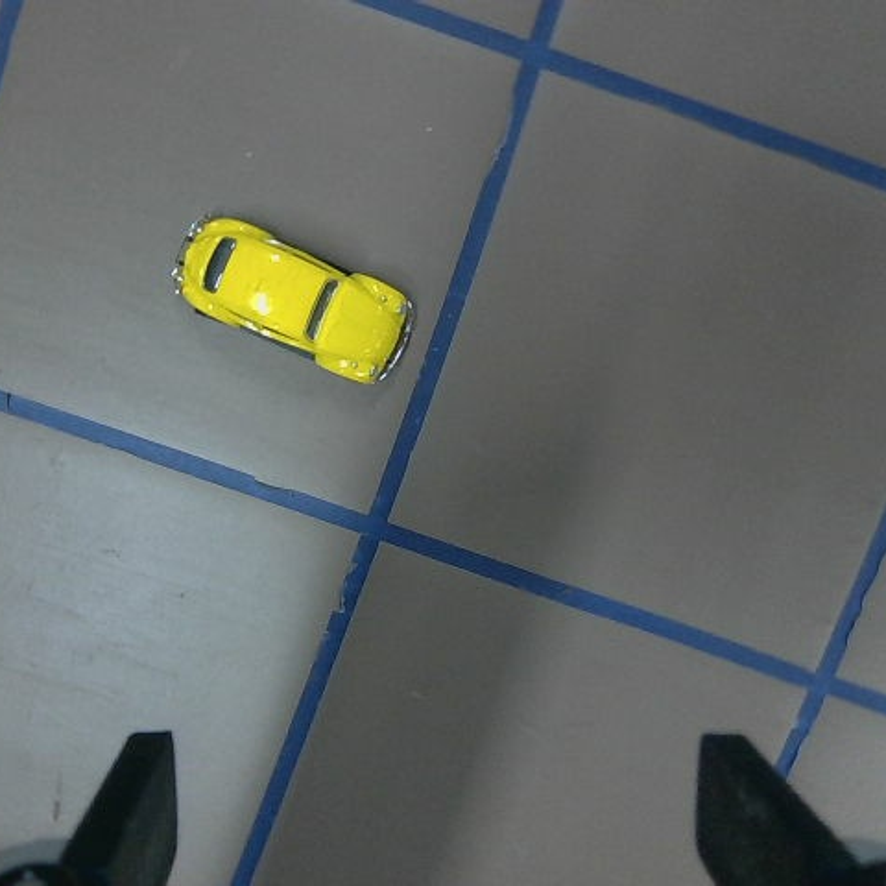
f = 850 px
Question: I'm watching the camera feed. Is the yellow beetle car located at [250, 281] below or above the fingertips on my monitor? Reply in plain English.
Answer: In the photo, the yellow beetle car located at [250, 281] is above the fingertips.

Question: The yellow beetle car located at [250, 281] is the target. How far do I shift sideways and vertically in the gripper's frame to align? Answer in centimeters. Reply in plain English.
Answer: The alignment correction needed for the yellow beetle car located at [250, 281] in the end effector's frame is 6.2 cm left and 10.7 cm up.

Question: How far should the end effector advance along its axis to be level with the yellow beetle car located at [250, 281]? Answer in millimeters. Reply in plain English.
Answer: The along-axis distance from the fingertips to the yellow beetle car located at [250, 281] works out to 229 mm.

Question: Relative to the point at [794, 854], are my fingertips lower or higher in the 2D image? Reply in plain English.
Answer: The fingertips are higher in the 2D image.

